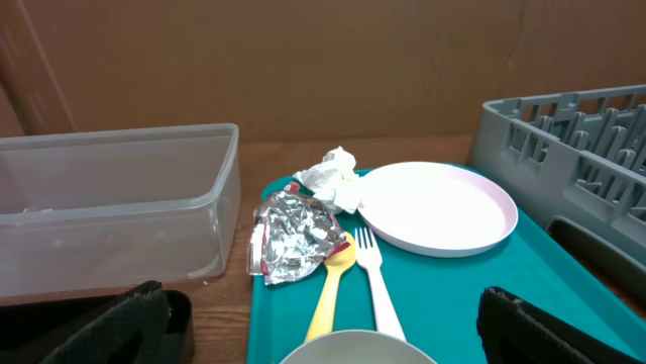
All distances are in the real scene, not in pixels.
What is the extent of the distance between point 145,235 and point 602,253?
421mm

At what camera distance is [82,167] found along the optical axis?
414 mm

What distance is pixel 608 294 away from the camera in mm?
275

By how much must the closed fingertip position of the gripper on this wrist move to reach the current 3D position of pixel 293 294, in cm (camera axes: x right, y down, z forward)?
(-2.8, 6.8, 20.5)

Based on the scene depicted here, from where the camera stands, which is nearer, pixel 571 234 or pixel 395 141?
pixel 571 234

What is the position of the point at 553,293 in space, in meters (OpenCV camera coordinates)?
(0.208, 0.100, 0.294)

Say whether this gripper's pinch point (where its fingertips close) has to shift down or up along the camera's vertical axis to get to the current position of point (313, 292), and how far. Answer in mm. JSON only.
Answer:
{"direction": "down", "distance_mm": 67}

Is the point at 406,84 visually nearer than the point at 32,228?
No

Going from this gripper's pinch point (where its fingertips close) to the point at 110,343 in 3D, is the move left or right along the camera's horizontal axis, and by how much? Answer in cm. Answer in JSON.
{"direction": "left", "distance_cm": 4.5}

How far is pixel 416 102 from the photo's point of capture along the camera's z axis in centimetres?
59.2

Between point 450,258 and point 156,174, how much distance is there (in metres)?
0.370

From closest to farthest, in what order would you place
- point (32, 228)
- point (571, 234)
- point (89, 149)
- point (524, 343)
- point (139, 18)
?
1. point (524, 343)
2. point (32, 228)
3. point (571, 234)
4. point (89, 149)
5. point (139, 18)

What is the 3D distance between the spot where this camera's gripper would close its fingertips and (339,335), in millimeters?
131

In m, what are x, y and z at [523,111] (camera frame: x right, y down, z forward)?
(0.292, -0.105, 0.478)

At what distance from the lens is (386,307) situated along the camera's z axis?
0.904 ft

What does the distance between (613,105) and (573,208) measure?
0.930ft

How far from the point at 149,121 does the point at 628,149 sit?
0.799m

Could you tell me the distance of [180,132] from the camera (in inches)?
15.76

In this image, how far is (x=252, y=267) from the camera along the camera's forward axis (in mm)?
308

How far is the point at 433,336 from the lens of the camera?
260 millimetres

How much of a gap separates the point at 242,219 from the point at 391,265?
19.0cm

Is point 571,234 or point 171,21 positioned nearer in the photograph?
point 571,234

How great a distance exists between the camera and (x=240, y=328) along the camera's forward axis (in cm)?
27.5

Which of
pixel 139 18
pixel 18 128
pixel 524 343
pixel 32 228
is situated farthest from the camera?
pixel 18 128

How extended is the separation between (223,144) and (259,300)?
207 millimetres

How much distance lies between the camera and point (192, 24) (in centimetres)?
52.0

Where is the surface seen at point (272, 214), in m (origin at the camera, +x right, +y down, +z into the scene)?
(-0.054, 0.033, 0.337)
